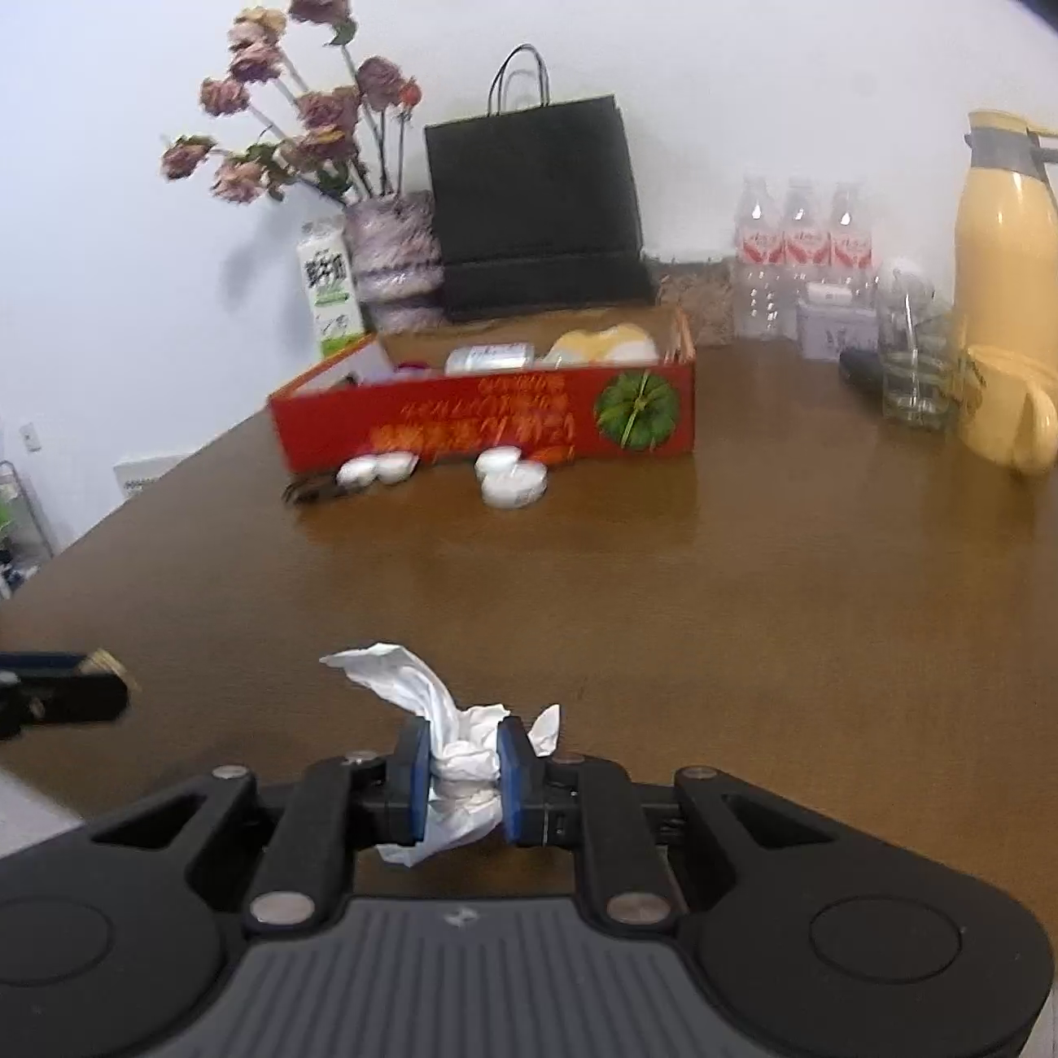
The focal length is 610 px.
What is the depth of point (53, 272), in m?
1.034
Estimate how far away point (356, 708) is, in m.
0.253
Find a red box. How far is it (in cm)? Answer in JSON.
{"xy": [342, 409], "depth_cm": 44.5}
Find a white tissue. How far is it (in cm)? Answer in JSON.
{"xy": [464, 810], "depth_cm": 13.4}
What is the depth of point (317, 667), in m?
0.280
